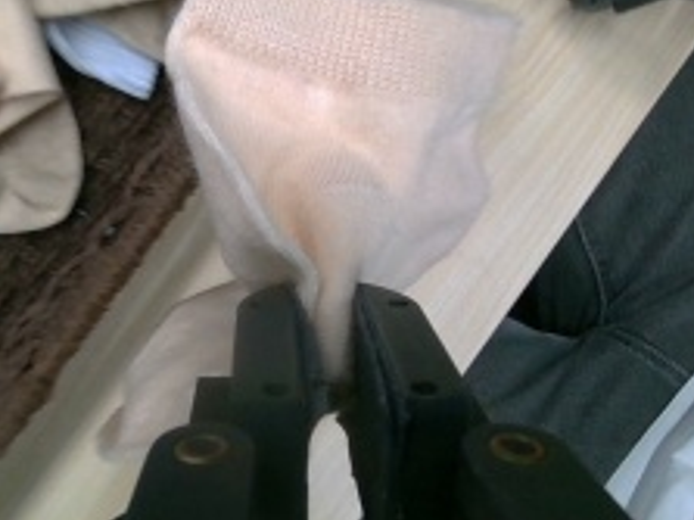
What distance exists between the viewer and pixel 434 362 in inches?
3.47

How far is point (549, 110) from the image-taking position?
35.0 cm

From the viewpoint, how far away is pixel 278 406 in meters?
0.077

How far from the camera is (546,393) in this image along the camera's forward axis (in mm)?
456

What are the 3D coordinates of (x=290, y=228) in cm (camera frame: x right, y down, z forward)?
(-0.9, -0.5, 11.0)

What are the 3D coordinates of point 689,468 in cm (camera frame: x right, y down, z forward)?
(20.5, 12.7, 43.1)

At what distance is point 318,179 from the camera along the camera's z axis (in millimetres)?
110

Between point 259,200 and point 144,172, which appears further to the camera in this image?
point 144,172

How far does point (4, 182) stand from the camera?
252 millimetres

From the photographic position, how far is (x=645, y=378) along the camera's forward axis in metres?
0.461

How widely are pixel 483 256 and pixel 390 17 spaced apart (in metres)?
0.245

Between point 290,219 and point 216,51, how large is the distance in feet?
0.092

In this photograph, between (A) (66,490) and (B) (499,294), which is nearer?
(A) (66,490)

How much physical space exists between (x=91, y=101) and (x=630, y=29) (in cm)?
26.7

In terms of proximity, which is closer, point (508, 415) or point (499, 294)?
point (499, 294)

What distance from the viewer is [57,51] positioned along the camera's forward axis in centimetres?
25.7

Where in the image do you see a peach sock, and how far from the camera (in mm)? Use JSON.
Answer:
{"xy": [331, 126], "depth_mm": 110}

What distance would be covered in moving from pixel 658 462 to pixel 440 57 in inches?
15.99
